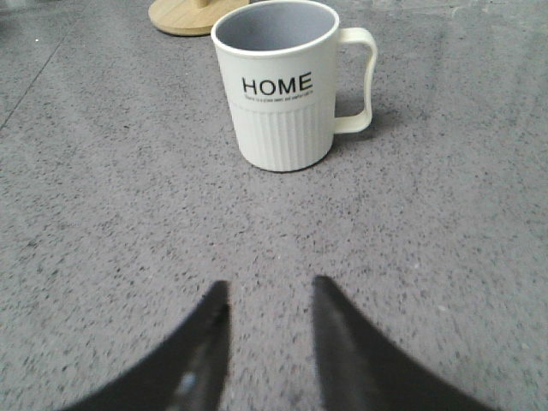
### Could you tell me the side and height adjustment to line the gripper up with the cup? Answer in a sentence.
Go 0.2 centimeters left and 3.5 centimeters up.

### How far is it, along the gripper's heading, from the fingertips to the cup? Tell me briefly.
Approx. 16.0 centimeters.

